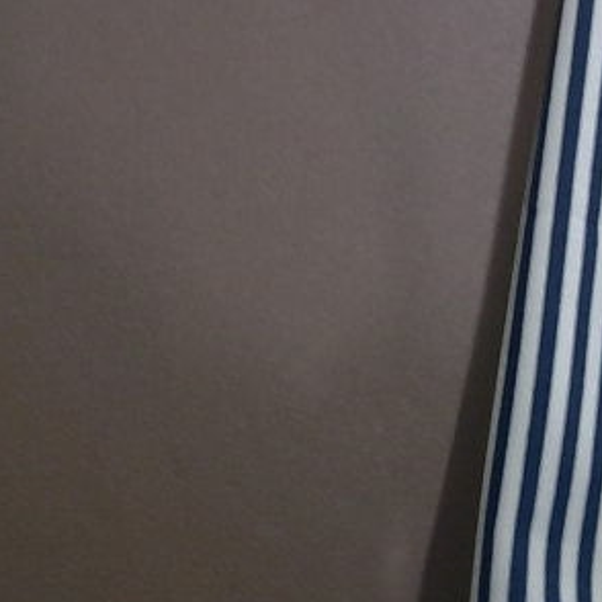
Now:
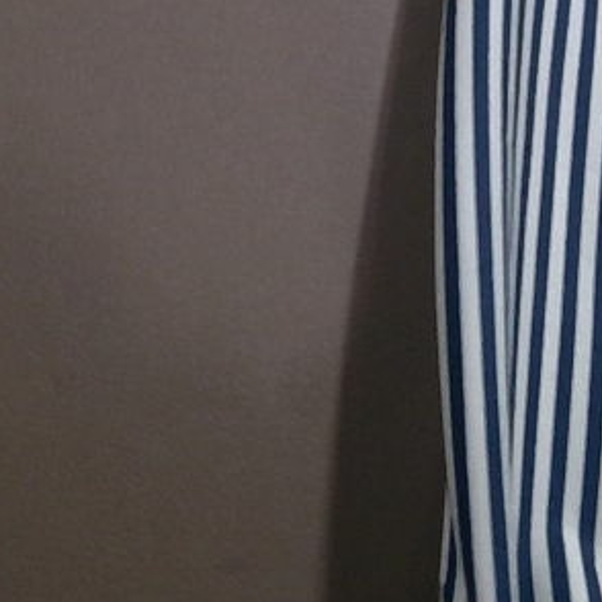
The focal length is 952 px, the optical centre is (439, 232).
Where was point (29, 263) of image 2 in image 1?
[155, 347]
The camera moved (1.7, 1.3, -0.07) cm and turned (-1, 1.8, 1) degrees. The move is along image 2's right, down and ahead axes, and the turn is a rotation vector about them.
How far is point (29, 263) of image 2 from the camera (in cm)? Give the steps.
In image 1: (155, 347)
Lens distortion: small
With the camera's turn undone = (155, 347) rotated by (1, -1.8, -1) degrees = (125, 336)
Shift in x = 125 - 29 = 96 px
Pixels from centre = 125 - 439 = -314 px
Depth = (focal length · move right - pixels from centre · move ahead) / shift = (952 · 1.7 - (-314) · (-0.07)) / 96 = (1618.4 - 21.98) / 96 = 1596.42 / 96 = 16.6 cm
